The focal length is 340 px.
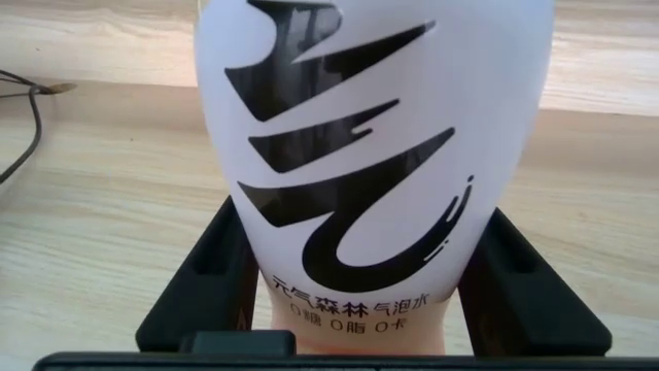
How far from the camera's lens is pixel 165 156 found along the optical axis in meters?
0.31

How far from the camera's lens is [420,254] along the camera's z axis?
7.2 cm

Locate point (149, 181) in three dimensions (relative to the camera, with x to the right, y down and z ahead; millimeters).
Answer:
(-149, -3, 279)

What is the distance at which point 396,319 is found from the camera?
8.2cm

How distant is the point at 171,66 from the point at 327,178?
1.544ft

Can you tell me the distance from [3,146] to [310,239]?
0.42 metres

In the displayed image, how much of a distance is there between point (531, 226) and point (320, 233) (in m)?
0.21

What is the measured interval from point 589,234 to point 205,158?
30.1 centimetres

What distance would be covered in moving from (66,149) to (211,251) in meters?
0.34

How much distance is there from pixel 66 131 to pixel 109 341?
0.30 meters

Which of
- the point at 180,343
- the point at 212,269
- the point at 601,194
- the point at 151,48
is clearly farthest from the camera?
the point at 151,48

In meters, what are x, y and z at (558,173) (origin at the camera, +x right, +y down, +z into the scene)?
(0.184, -0.010, 0.264)

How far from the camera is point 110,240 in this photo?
0.740 feet

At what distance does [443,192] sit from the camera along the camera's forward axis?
0.06 meters

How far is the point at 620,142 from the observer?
0.968 feet

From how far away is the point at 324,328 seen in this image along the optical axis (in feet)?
0.28

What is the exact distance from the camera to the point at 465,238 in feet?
0.25

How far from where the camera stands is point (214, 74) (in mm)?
61

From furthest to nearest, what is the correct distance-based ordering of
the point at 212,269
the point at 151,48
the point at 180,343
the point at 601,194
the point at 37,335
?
the point at 151,48
the point at 601,194
the point at 37,335
the point at 212,269
the point at 180,343

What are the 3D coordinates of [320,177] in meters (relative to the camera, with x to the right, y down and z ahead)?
(-0.001, -0.001, 0.062)

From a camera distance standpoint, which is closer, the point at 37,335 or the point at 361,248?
the point at 361,248

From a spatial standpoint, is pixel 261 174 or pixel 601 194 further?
pixel 601 194

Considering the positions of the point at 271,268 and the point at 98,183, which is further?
the point at 98,183
